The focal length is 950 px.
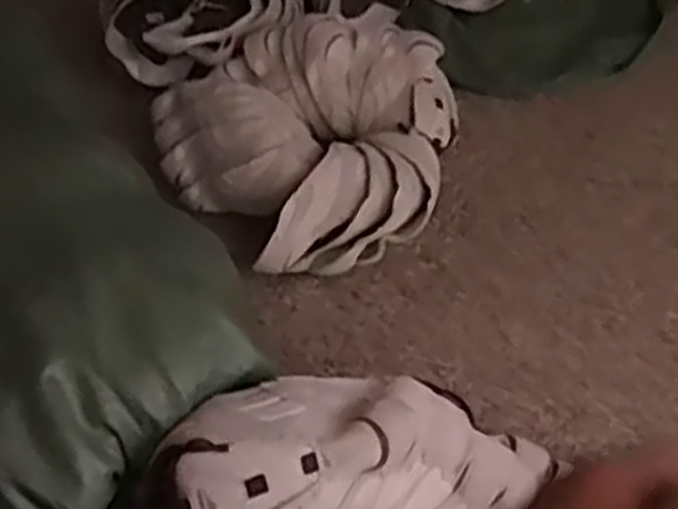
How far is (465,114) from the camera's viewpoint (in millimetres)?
1447

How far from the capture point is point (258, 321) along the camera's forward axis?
1160mm

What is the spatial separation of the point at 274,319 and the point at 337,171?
0.197 meters

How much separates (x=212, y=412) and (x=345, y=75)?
0.667 m

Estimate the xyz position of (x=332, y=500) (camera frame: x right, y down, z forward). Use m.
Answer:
(-0.005, 0.199, 0.769)

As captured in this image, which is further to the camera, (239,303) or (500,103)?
(500,103)

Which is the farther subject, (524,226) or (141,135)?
(141,135)

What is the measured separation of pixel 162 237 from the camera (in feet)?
2.955

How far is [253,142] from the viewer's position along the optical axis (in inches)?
47.38

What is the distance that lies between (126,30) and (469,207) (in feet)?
1.949

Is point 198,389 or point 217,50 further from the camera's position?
point 217,50

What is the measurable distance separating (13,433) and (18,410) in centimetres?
1.7

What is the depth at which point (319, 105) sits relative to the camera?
4.327 feet

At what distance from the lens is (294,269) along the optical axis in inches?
45.78

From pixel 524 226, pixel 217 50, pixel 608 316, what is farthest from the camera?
pixel 217 50

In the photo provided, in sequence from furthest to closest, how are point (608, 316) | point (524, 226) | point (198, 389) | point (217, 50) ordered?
1. point (217, 50)
2. point (524, 226)
3. point (608, 316)
4. point (198, 389)

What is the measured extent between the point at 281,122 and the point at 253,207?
0.115 meters

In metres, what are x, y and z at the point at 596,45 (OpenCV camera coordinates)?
(0.418, -0.339, 1.537)

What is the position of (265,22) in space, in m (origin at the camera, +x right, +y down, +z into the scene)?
(-0.106, -0.337, 1.379)

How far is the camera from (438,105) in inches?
50.61

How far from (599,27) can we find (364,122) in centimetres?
50.1

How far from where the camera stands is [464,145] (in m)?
1.386

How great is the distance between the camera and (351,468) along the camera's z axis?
2.529 ft
